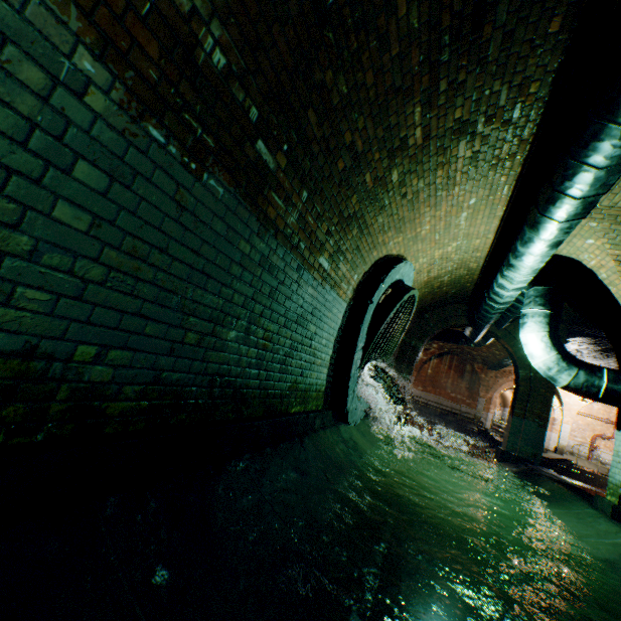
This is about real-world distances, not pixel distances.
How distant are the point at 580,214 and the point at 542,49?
5.84ft

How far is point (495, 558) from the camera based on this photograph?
140 inches

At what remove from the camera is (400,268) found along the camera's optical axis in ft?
19.1

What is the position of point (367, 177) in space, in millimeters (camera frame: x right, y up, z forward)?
(660, 1538, 3716)

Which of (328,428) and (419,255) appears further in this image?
(419,255)

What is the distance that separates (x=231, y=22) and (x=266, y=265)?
1.52 metres

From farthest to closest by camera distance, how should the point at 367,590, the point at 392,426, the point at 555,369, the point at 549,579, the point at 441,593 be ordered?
the point at 392,426
the point at 555,369
the point at 549,579
the point at 441,593
the point at 367,590

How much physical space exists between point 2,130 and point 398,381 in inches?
454

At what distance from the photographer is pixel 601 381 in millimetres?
5352

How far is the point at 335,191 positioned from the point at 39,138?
2605 mm

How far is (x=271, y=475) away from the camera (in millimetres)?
2824

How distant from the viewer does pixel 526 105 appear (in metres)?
3.58

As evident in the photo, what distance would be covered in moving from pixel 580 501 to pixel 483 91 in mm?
7100

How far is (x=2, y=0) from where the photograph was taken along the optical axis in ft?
3.23

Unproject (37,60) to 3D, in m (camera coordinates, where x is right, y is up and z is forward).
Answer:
(-0.94, 0.86, 1.10)

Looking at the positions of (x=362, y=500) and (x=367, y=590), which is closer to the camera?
(x=367, y=590)

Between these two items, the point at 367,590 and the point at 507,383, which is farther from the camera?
the point at 507,383

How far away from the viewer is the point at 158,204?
65.0 inches

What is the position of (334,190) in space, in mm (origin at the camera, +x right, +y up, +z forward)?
(248, 1246, 3336)

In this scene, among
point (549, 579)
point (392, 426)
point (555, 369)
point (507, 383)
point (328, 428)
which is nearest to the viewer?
point (549, 579)

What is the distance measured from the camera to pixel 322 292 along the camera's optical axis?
3.94 m

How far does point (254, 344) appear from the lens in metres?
2.83

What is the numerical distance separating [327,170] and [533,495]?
7540 millimetres
